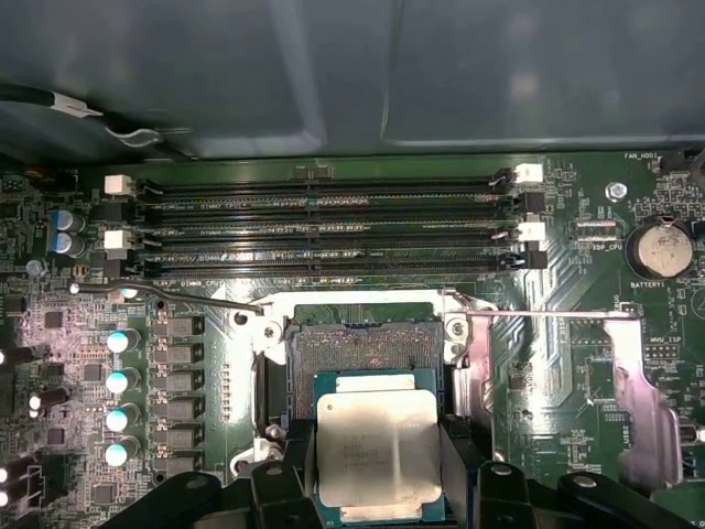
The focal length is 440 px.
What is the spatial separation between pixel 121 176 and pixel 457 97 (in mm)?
118

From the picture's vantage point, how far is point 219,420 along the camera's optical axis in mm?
166

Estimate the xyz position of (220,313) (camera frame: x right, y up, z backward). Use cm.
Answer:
(-5.0, -1.7, -16.9)

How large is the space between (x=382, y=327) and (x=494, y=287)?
0.046 metres

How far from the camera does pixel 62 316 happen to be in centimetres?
17.0

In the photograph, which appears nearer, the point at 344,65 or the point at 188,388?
the point at 344,65

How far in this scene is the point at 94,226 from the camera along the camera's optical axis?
172 mm

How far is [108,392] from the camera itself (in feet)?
0.548

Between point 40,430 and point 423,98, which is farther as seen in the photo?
point 40,430

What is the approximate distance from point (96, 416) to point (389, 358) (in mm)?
115

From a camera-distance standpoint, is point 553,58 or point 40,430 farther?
point 40,430

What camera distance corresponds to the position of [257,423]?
0.162 metres

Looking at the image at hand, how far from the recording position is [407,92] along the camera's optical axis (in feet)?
0.413

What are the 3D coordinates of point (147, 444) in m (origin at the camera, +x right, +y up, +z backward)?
(-0.078, -0.067, -0.166)

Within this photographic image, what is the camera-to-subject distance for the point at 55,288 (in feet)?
0.561

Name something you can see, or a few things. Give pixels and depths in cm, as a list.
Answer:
- green motherboard [584,274]: 16.7 cm
- cpu [380,442]: 15.3 cm

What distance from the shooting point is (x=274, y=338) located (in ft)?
0.531

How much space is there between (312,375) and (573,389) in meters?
0.099
